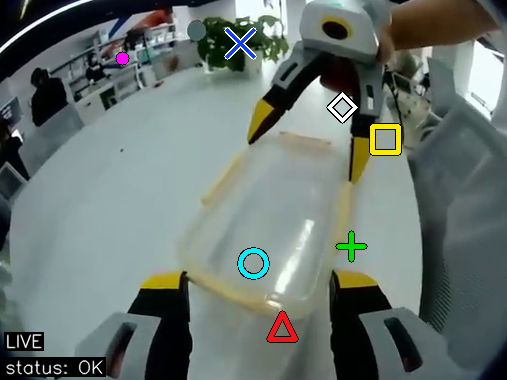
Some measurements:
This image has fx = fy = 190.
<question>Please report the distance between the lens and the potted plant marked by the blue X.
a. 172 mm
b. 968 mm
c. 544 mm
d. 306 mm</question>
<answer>c. 544 mm</answer>
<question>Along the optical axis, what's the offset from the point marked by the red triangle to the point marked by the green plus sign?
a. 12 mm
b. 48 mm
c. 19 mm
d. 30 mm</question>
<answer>b. 48 mm</answer>
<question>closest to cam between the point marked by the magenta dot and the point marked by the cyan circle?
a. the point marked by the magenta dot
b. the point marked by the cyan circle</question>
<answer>b. the point marked by the cyan circle</answer>
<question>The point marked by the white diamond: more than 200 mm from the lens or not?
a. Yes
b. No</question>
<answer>a. Yes</answer>
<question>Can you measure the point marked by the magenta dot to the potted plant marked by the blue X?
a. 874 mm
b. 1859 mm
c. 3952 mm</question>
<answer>c. 3952 mm</answer>
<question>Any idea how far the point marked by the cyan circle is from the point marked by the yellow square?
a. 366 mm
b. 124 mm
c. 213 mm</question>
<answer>a. 366 mm</answer>
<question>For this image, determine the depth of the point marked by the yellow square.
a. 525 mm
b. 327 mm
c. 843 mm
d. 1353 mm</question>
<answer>b. 327 mm</answer>
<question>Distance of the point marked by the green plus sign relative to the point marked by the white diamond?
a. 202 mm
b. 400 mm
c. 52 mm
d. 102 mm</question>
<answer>b. 400 mm</answer>
